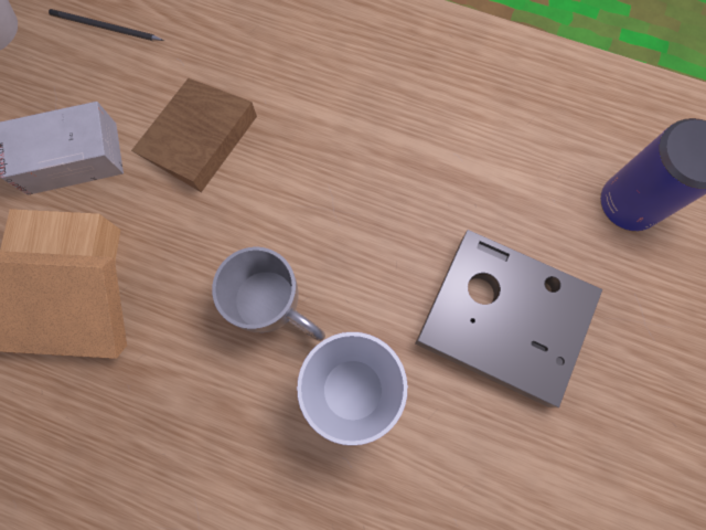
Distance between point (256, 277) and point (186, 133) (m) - 0.179 m
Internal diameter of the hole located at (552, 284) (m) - 0.017 m
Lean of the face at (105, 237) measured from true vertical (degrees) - 0 degrees
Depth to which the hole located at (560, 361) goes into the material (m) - 0.005 m
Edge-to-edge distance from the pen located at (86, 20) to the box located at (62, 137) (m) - 0.110 m
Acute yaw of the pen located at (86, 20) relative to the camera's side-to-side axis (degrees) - 16 degrees
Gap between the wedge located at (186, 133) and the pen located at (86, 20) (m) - 0.055 m
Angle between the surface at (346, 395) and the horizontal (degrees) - 0 degrees
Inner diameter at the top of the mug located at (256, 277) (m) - 0.069 m
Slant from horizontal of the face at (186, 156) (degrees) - 18 degrees
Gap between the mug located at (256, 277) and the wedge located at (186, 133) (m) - 0.105 m
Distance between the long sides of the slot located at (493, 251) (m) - 0.009 m
